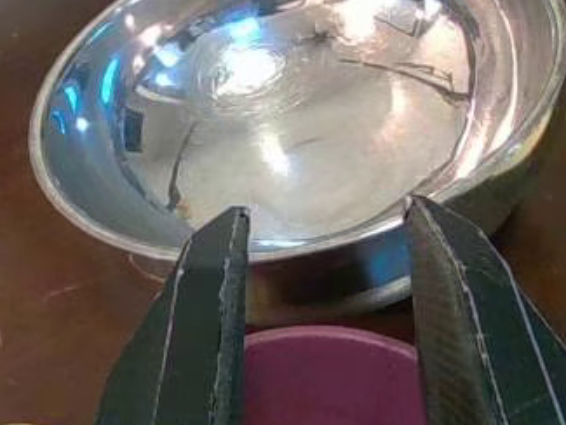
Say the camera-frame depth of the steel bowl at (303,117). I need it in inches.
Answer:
10.9 in
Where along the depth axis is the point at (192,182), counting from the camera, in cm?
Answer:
26.4 cm
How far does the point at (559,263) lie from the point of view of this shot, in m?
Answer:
0.236 m
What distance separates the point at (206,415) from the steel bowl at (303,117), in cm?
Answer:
21.5 cm
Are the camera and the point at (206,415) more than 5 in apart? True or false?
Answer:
False
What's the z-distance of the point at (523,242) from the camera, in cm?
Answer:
24.5 cm
